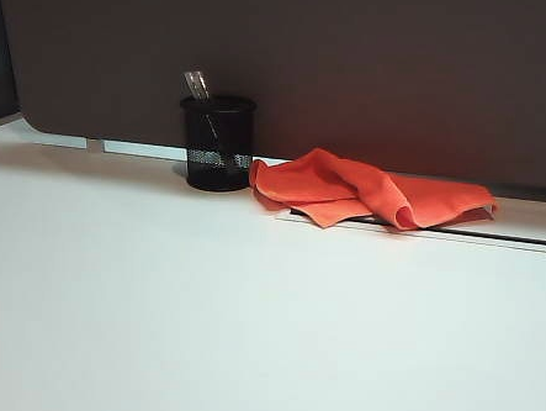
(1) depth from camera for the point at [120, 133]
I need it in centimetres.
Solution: 80 centimetres.
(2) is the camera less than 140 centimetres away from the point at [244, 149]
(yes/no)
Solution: Yes.
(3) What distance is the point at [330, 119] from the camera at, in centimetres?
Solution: 71 centimetres.
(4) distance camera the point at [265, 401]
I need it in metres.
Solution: 0.35 metres.
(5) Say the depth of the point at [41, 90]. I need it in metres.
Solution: 0.81 metres.
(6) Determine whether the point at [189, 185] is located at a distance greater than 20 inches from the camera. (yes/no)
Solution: Yes.
